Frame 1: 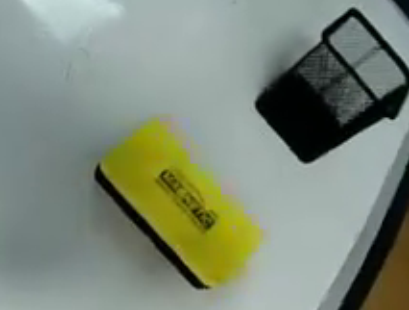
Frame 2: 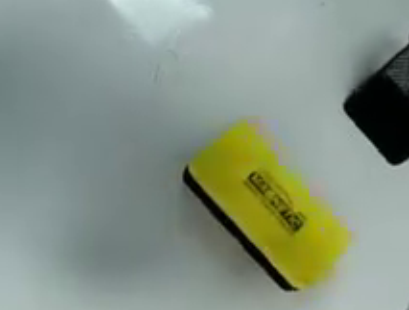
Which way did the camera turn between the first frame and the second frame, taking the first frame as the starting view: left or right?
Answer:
left
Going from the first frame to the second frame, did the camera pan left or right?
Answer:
left
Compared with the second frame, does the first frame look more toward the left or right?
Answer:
right
